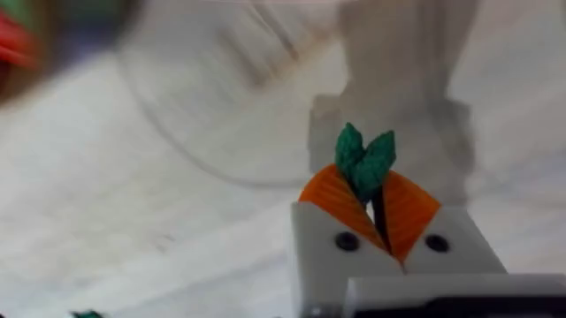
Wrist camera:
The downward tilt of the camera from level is 58 degrees.
